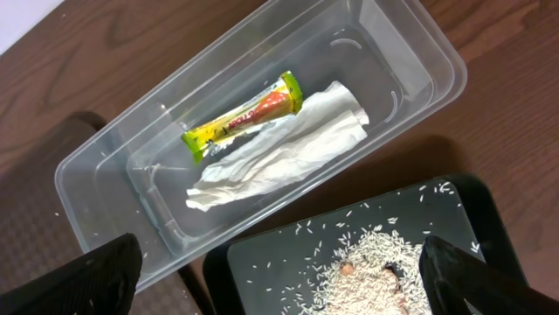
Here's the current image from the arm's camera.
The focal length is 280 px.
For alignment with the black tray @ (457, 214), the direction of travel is right.
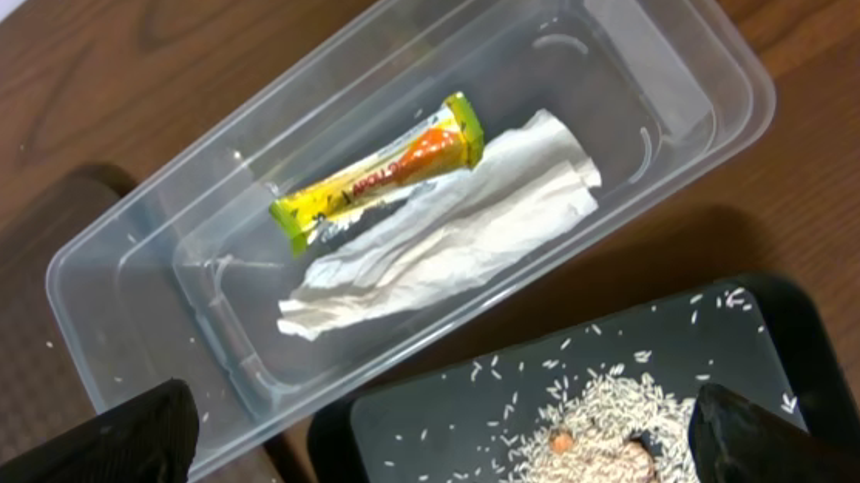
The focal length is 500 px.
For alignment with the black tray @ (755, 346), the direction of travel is right.
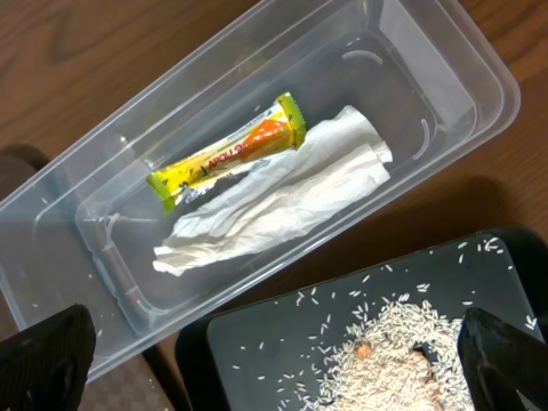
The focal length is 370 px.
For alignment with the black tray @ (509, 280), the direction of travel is right.
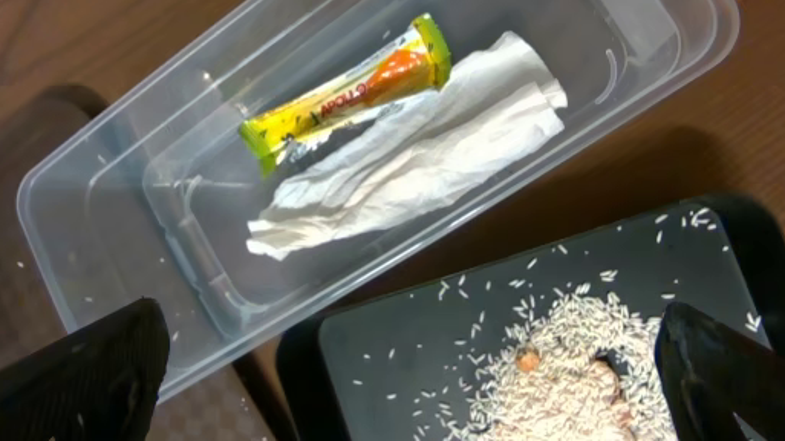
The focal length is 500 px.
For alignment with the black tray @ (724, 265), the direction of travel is right.
